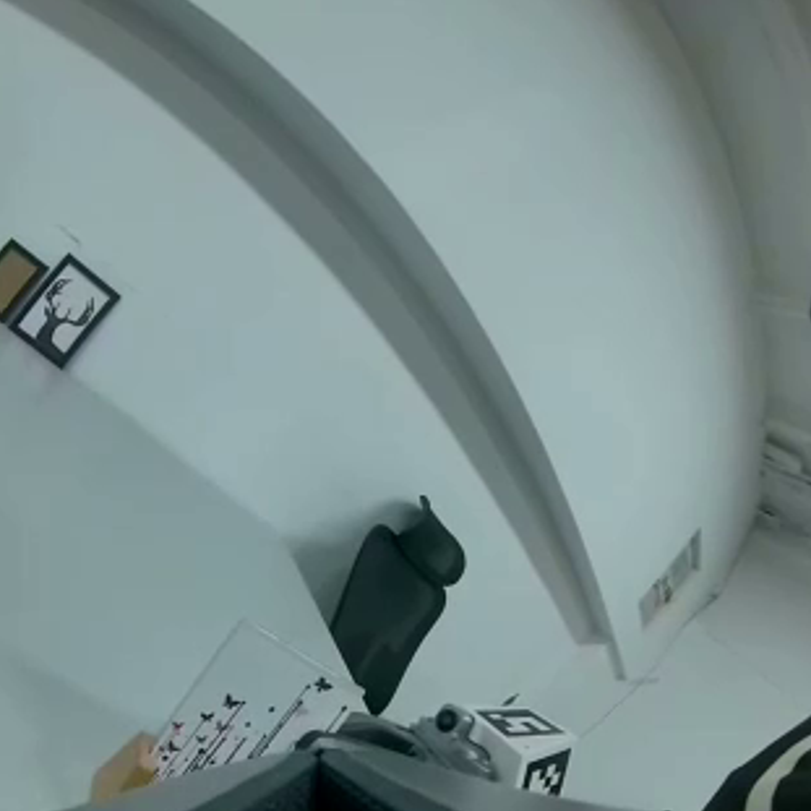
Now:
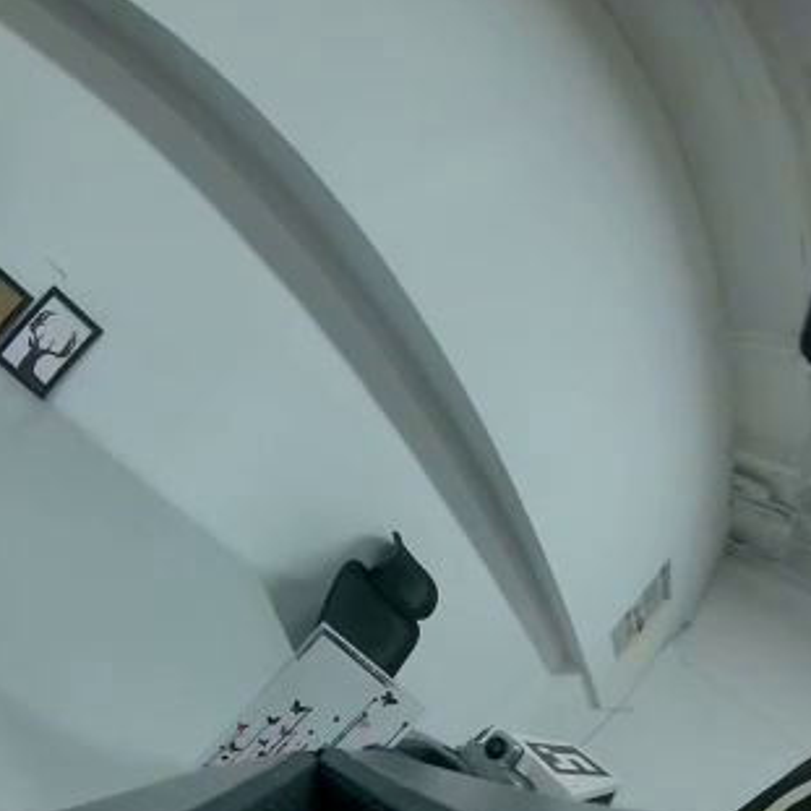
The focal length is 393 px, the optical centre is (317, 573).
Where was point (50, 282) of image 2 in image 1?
[65, 251]
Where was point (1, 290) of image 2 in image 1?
[15, 261]
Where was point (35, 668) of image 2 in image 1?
[68, 634]
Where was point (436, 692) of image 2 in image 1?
[459, 661]
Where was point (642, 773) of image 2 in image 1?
[659, 745]
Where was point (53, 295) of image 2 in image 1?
[68, 263]
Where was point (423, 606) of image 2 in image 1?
[451, 571]
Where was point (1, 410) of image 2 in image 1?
[18, 382]
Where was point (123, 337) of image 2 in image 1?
[142, 303]
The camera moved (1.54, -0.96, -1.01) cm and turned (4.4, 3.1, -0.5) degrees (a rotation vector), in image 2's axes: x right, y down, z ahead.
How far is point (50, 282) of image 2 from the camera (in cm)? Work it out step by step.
Match in image 1: (65, 251)
Lens distortion: too large to triangulate
Estimated depth ≈ 61.6 cm
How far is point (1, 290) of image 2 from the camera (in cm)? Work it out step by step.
Match in image 1: (15, 261)
Lens distortion: too large to triangulate
Estimated depth ≈ 57.4 cm
